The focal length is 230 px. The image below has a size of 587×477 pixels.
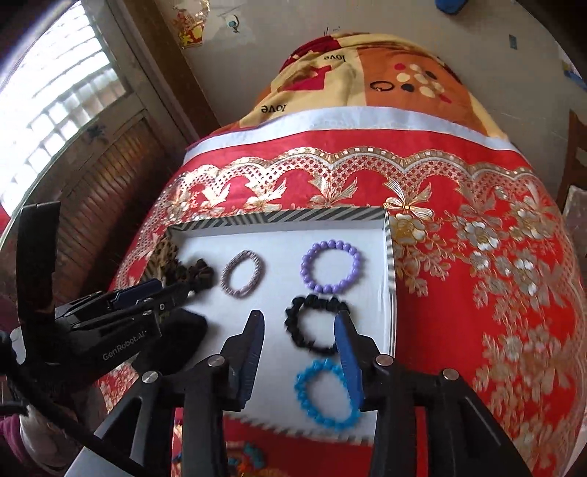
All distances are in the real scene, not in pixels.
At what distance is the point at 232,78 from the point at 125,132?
0.380 meters

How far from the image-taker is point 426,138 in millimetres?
265

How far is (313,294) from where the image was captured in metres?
0.226

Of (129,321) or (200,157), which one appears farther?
(200,157)

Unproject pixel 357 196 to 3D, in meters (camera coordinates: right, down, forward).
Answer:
(0.086, -0.088, 0.296)

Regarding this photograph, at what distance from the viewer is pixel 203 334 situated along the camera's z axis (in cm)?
23.8

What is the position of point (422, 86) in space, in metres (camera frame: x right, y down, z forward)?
(0.245, -0.333, 0.285)

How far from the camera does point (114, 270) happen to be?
47.5 centimetres

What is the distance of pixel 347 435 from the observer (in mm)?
148

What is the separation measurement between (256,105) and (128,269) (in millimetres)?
483

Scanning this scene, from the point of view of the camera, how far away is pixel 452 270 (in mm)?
204

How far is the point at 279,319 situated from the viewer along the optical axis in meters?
0.230

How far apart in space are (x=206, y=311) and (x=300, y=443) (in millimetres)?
186

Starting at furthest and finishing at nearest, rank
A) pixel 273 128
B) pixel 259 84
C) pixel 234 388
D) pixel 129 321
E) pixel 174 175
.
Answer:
1. pixel 259 84
2. pixel 174 175
3. pixel 273 128
4. pixel 129 321
5. pixel 234 388

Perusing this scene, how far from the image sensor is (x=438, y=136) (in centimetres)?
25.9

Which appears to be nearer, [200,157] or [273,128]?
[273,128]

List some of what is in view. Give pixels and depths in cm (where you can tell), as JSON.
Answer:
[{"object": "brown scrunchie", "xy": [194, 273], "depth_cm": 27.8}, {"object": "grey braided bracelet", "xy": [242, 273]}, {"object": "wooden shuttered window", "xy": [73, 121]}, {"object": "black scrunchie", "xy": [315, 327], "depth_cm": 21.5}, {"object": "purple bead bracelet", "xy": [331, 265]}, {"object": "blue bead bracelet", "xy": [326, 394]}]

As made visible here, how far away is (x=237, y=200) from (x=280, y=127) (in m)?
0.159
